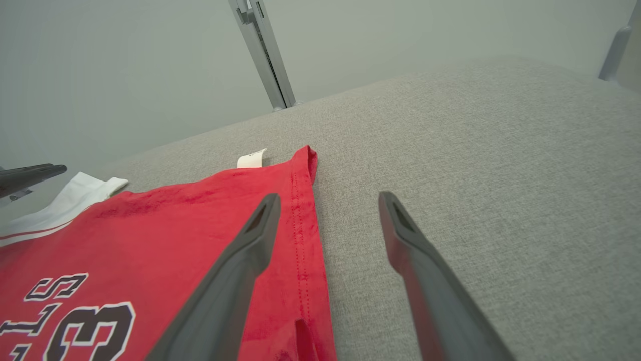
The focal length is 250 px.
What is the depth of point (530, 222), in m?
0.160
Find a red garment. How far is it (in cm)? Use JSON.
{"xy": [101, 279], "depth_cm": 20.9}
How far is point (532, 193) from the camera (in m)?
0.174
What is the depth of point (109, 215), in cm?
26.0
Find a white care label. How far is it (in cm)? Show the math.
Position in the image: (250, 161)
Opposite edges: (236, 166), (261, 158)
Size in the image = sqrt((261 - 236)**2 + (166 - 158)**2) = 26 px
Actual size ~ 2.9 cm
Distance from the camera = focal length * actual size / size in the image = 250 * 2.9 / 26 = 27.9 cm
